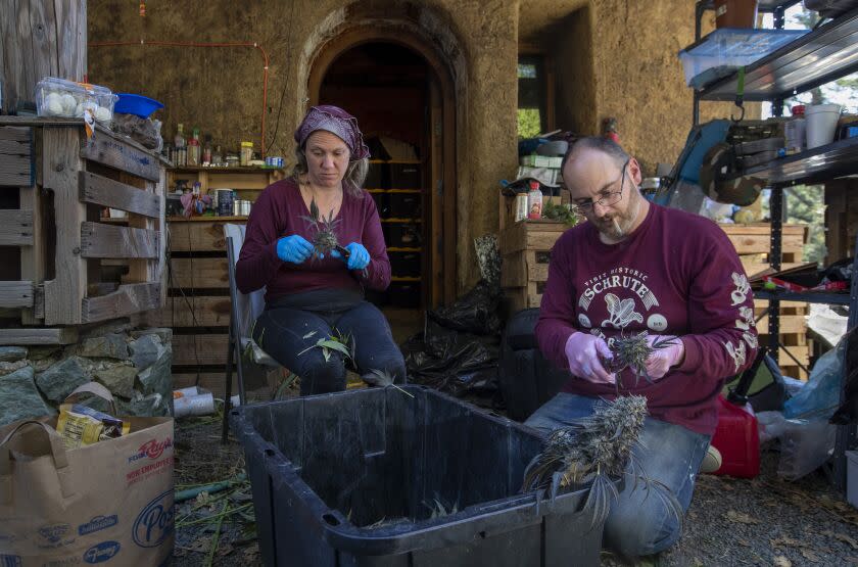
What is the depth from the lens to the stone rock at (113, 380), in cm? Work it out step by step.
Edges: (93, 375), (136, 375)
Real span across the line of sight ≈ 22.5 cm
Apparent span = 136 − 93 = 43 px
Focal length ≈ 580 px
Depth = focal length × real span ÷ apparent span = 580 × 22.5 ÷ 43 = 303.5 cm
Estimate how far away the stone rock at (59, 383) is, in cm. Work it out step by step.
Edges: (41, 393), (82, 362)
Real span across the line of sight ≈ 24.8 cm
Apparent span = √((82 − 41)² + (393 − 362)²) = 51 px
Depth = focal length × real span ÷ apparent span = 580 × 24.8 ÷ 51 = 282.0 cm
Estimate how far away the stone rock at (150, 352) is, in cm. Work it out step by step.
Edges: (132, 362), (165, 342)
Real span across the line of sight ≈ 22.1 cm
Apparent span = √((165 − 132)² + (362 − 342)²) = 39 px
Depth = focal length × real span ÷ apparent span = 580 × 22.1 ÷ 39 = 328.7 cm
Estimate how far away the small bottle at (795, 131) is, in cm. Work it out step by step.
Edges: (796, 104), (795, 152)
Real span across the line of sight ≈ 26.1 cm
Apparent span = √((796 − 795)² + (152 − 104)²) = 48 px
Depth = focal length × real span ÷ apparent span = 580 × 26.1 ÷ 48 = 315.4 cm
